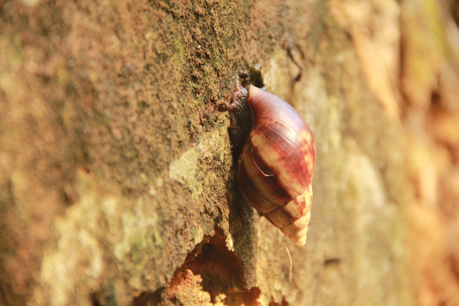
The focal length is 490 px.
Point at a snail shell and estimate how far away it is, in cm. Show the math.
Position in the image: (276, 162)
Edge pixels: (260, 89), (297, 245)
Span in the image = sqrt((297 - 260)**2 + (245 - 89)**2) = 160 px
True span ~ 6.3 cm
Distance = focal length * true span / span in the image = 490 * 6.3 / 160 = 19.3 cm
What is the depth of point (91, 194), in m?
0.166
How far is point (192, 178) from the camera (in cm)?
19.4
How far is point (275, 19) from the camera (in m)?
0.242
